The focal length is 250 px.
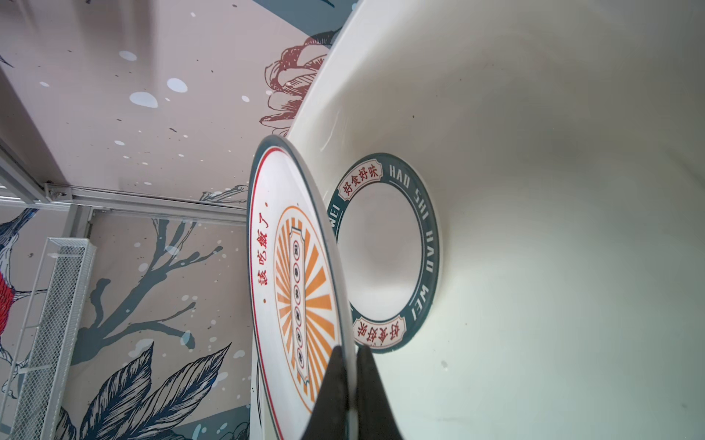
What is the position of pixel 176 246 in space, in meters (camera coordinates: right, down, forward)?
(-0.445, 0.063, 0.623)

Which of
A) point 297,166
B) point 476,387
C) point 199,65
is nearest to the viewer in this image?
point 297,166

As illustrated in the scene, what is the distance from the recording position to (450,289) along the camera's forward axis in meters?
0.19

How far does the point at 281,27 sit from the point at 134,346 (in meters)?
0.66

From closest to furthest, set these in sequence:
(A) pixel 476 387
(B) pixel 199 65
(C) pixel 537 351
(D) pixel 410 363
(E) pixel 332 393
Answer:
(E) pixel 332 393
(C) pixel 537 351
(A) pixel 476 387
(D) pixel 410 363
(B) pixel 199 65

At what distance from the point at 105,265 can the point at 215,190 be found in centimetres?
27.2

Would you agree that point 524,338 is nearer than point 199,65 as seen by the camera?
Yes

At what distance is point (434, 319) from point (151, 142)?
1.661 ft

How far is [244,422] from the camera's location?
2.031 feet

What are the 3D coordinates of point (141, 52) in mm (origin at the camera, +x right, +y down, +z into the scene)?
(-239, -178, 276)

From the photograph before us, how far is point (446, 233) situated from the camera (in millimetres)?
193

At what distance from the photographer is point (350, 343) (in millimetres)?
82

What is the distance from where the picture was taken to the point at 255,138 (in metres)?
0.43

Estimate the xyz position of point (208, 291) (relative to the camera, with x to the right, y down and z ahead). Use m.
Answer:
(-0.372, 0.174, 0.641)

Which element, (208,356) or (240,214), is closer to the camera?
(208,356)

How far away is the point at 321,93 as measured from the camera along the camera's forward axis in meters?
0.23

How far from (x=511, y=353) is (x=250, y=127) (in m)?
0.42

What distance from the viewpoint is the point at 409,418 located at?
8.20 inches

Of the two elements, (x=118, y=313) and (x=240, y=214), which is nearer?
(x=118, y=313)

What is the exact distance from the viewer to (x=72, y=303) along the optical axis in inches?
18.16

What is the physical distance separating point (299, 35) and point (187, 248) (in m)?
0.58

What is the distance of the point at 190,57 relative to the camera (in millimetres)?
285

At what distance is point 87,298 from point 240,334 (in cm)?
32.1
